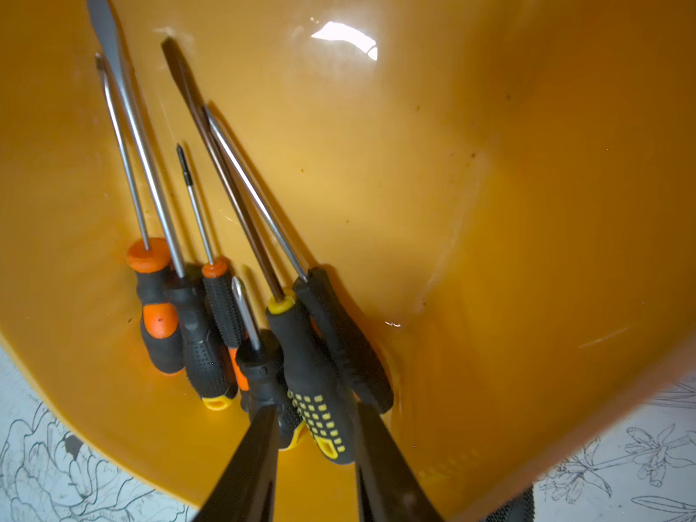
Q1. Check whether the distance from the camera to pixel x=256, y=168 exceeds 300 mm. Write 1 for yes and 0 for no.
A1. 0

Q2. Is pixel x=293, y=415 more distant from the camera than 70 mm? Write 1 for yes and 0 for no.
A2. 1

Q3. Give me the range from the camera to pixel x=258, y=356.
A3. Approximately 139 mm

